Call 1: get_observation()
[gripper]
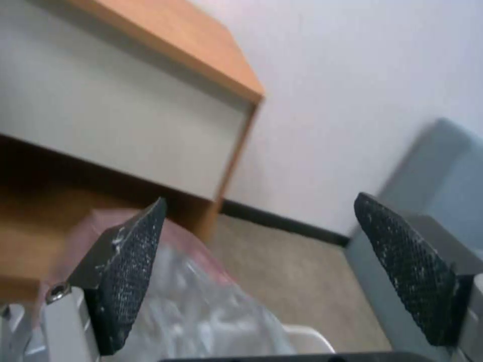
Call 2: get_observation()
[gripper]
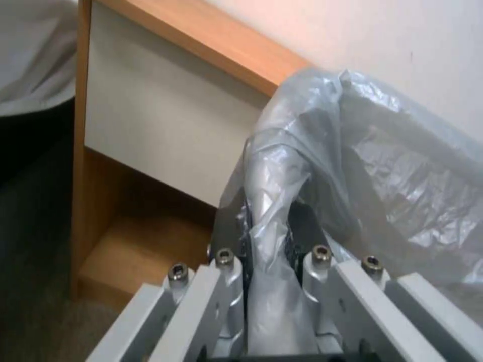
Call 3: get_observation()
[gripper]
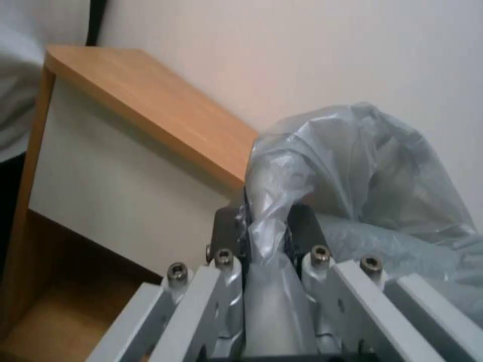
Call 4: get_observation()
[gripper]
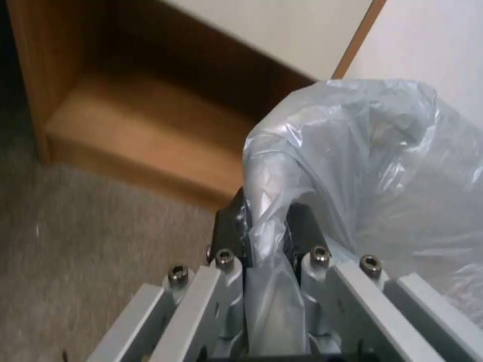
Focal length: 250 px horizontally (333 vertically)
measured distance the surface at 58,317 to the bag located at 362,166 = 411mm
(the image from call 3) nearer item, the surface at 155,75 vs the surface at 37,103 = the surface at 37,103
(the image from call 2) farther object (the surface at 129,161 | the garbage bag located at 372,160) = the surface at 129,161
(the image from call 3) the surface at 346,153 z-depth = 162mm
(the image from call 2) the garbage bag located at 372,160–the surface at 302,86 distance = 70mm
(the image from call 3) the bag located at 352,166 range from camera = 166mm
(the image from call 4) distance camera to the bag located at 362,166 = 168mm
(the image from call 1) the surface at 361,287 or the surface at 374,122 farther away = the surface at 361,287
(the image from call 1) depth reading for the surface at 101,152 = 268mm
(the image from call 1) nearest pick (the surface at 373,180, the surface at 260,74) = the surface at 260,74
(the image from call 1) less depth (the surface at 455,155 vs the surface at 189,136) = the surface at 189,136
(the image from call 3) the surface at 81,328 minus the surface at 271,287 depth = 373mm
